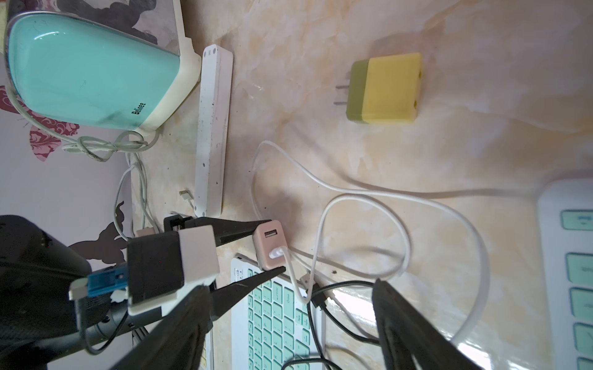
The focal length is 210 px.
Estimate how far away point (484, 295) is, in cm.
13.6
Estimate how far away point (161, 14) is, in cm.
29.6
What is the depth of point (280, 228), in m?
0.224
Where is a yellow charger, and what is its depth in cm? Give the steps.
Pixel: (384, 90)
Edge pixels: (349, 89), (419, 87)
Size in pixels = sqrt((419 - 349)^2 + (89 - 87)^2) = 70 px
Real size ≈ 4.8 cm
Distance = focal length * real size / size in pixels = 210 * 4.8 / 70 = 14.4 cm
